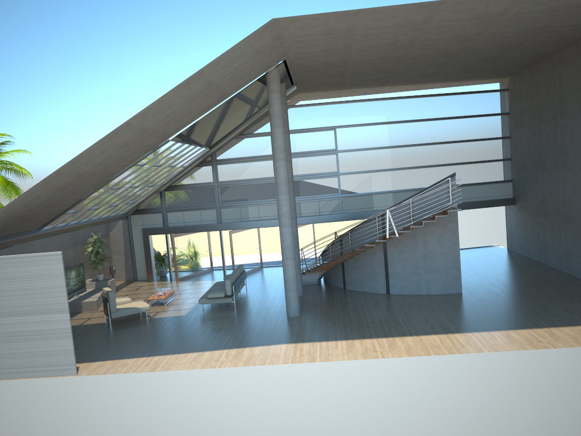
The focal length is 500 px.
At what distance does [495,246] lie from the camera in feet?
74.9

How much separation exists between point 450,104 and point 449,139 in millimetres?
1413

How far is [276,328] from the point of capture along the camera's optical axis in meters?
13.2

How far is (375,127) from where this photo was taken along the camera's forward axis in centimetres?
2009

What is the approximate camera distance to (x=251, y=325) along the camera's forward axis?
13719 mm

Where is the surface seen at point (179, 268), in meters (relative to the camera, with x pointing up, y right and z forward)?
(-2.11, -4.64, 20.94)

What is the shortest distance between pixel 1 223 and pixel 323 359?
8089 millimetres

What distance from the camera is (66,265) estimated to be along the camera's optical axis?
18156 mm

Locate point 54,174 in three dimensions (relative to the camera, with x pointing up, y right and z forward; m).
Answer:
(0.94, -5.07, 10.79)

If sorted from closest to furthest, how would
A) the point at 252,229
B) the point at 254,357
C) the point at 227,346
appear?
1. the point at 254,357
2. the point at 227,346
3. the point at 252,229

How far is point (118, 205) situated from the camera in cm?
1812

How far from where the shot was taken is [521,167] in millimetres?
19762

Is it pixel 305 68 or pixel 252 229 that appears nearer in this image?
pixel 305 68

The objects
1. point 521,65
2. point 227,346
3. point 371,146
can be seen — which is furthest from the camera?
point 371,146

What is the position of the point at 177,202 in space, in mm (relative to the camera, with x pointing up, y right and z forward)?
(627, -4694, 20972)

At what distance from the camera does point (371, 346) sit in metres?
11.3

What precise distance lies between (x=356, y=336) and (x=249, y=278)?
28.9ft

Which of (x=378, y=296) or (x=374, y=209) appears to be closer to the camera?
(x=378, y=296)

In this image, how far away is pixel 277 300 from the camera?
1623cm

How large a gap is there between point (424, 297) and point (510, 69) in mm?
9329

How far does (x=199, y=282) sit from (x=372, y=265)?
768cm

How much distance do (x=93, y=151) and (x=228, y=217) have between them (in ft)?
32.3
